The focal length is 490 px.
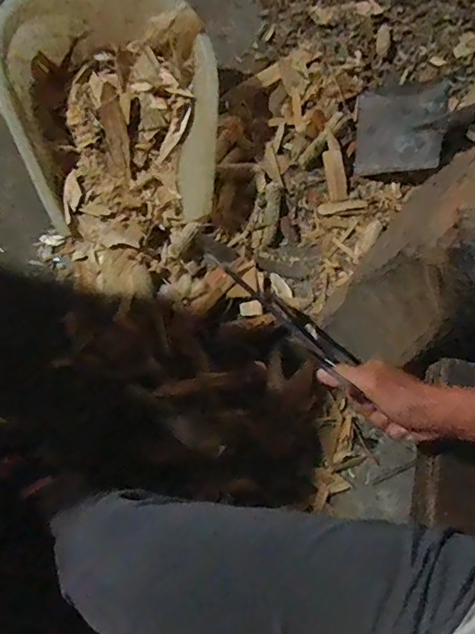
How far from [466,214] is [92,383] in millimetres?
687

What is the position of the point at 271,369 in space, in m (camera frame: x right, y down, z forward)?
(0.065, 0.101, 0.935)

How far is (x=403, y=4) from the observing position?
1287 millimetres

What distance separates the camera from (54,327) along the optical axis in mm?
956

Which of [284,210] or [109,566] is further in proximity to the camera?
[284,210]

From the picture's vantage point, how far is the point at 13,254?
98.3cm

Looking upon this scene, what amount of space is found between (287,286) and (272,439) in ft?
1.047

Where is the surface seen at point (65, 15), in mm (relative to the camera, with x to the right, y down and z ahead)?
(-331, -579, 996)

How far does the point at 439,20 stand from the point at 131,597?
1.405m

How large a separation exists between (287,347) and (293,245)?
0.801 ft

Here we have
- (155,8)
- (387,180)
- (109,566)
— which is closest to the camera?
(109,566)

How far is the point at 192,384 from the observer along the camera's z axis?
2.977 feet

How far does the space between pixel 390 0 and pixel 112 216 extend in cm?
94.1

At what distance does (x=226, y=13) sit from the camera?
4.210ft

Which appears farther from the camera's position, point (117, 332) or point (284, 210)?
point (284, 210)

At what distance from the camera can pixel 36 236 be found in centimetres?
99.3

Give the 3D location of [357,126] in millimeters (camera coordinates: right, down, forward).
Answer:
(279, -440, 1155)

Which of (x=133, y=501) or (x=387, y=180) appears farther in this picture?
(x=387, y=180)

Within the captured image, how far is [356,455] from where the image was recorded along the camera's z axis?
928 mm

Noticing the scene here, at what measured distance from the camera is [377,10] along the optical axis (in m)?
1.257

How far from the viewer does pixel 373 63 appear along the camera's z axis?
48.11 inches

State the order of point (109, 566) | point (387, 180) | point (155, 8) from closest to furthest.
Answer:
point (109, 566)
point (155, 8)
point (387, 180)

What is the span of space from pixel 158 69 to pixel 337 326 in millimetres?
660
